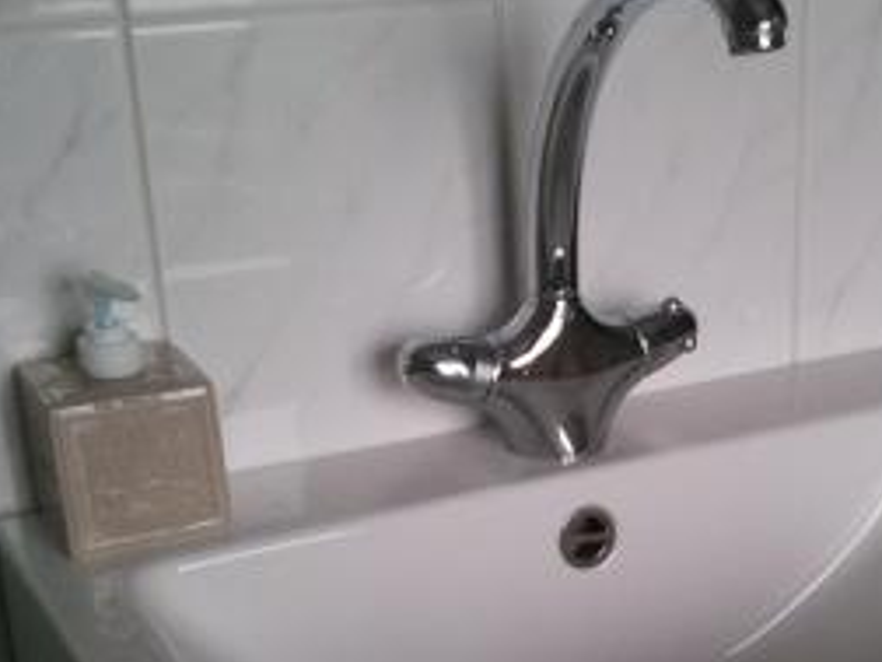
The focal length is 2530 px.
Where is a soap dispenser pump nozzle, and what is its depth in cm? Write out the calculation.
Position in the image: (110, 327)
Edges: (103, 274), (113, 376)
Size in the image = √((113 - 103)² + (376 - 274)²) = 102 px
True size ≈ 4.5 cm
Distance from the camera = focal length × true size / size in the image = 2530 × 4.5 / 102 = 111.6 cm
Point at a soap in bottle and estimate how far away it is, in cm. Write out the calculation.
Position in the image: (124, 436)
Edges: (85, 274), (148, 548)
Size in the image = √((148 - 85)² + (548 - 274)²) = 281 px
True size ≈ 12.4 cm
Distance from the camera = focal length × true size / size in the image = 2530 × 12.4 / 281 = 111.6 cm
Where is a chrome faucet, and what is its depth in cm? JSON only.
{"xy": [554, 323], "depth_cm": 121.7}
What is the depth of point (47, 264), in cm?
114.4
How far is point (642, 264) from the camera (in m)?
1.297
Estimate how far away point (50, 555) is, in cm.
113.3
